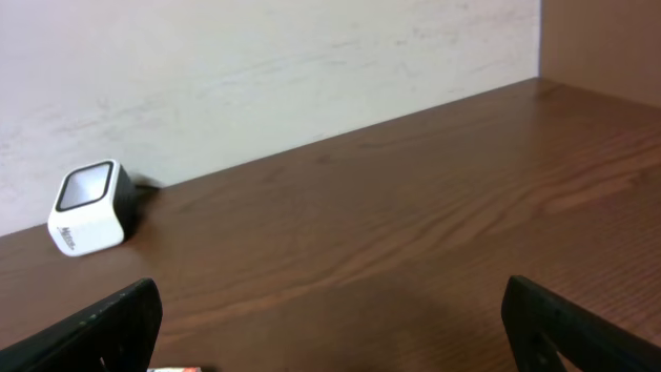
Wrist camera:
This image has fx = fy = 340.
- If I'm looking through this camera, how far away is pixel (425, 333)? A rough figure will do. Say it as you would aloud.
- two hundred fifty-six millimetres
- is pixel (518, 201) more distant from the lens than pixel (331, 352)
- yes
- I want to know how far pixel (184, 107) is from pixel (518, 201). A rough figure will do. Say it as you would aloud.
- four hundred eighty-five millimetres
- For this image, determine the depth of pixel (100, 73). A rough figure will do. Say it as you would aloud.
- four hundred eighty-nine millimetres
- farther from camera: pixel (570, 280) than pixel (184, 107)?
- no
